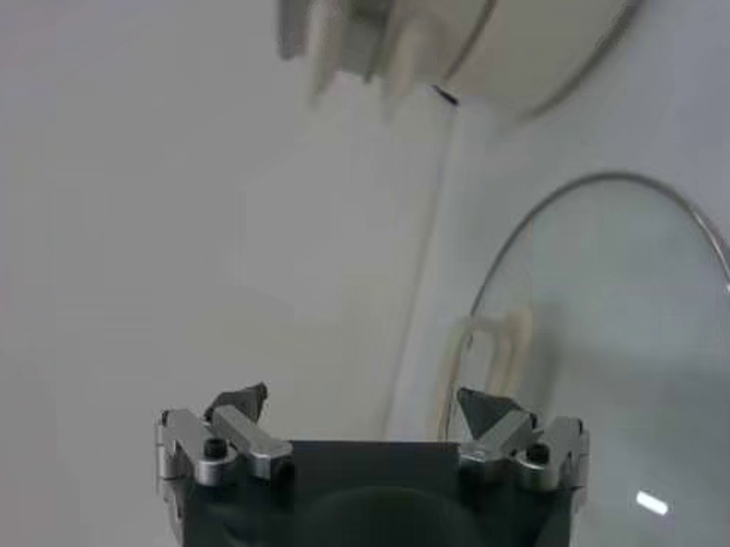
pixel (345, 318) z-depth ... 647 mm.
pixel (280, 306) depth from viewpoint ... 638 mm.
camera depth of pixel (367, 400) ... 648 mm.
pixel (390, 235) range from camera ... 657 mm.
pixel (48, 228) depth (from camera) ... 606 mm.
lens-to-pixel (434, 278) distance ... 586 mm.
